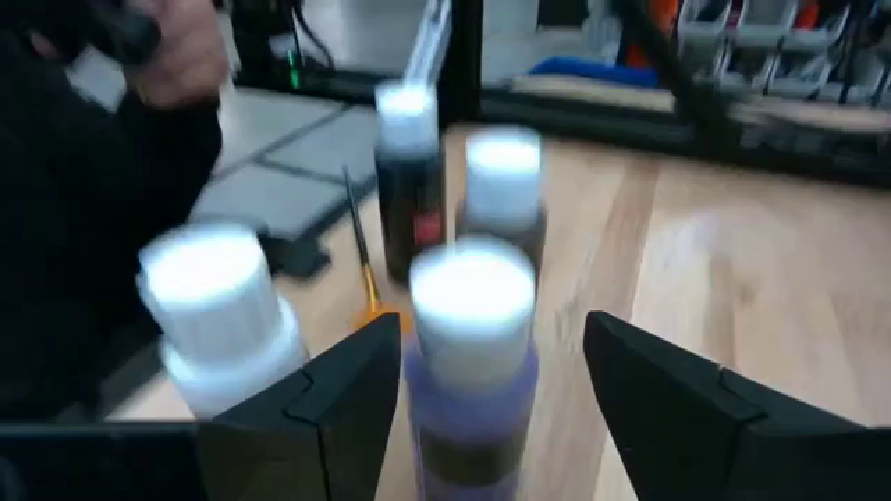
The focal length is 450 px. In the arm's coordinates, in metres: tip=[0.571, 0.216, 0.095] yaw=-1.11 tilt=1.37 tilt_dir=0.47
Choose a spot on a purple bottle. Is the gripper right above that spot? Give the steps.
Purple bottle: at (471, 376)
Spot straight below the gripper: (491, 328)
Offset right in the image ≈ -0.006 m
Offset up in the image ≈ -0.015 m
Image right, in the arm's axes = (cos(yaw), sin(yaw)) = (cos(-1.11), sin(-1.11)) = (0.445, -0.896)
Image up, in the arm's axes = (-sin(yaw), cos(yaw)) = (0.896, 0.445)
Move = offset right · image right + offset up · image up = -0.006 · (0.445, -0.896) + (-0.015) · (0.896, 0.445) = (-0.016, -0.001) m
Goal = tip + move = (0.571, 0.216) + (-0.016, -0.001) = (0.555, 0.215) m
Length of the move = √((-0.016)² + (-0.001)²) = 0.016 m
Lined up (within 0.02 m)? 0.016 < 0.02, so yes
